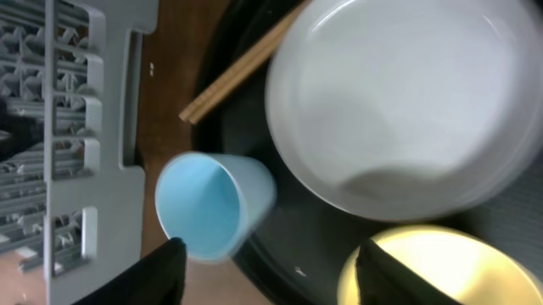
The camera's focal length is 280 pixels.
Tell me the along-axis distance from the gripper's tips to the yellow bowl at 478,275. Answer in cm. Roughly is fine. Don't use digits.
Answer:
seven centimetres
Tell me the along-axis distance from the gripper's tips to the plate at 404,92. Answer in cm. Roughly is fine. Don't use digits.
Answer:
fourteen centimetres
Tell me the along-axis distance from the gripper's tips to the black tray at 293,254. Answer in cm. Roughly is fine. Don't use digits.
Answer:
thirteen centimetres
Report the horizontal and vertical correction that brings the gripper in line with the yellow bowl. Answer in cm. Roughly is fine. Don't use digits.
Answer:
fifteen centimetres to the right, nine centimetres down
Based on the wrist camera, what up or down move of the end effector aligns it with the black tray in cm? Roughly is fine. Don't use digits.
Answer:
thirteen centimetres down
How far should you strafe to line up with the plate at 404,92 in cm? Roughly is fine. Don't use digits.
Answer:
ten centimetres to the right
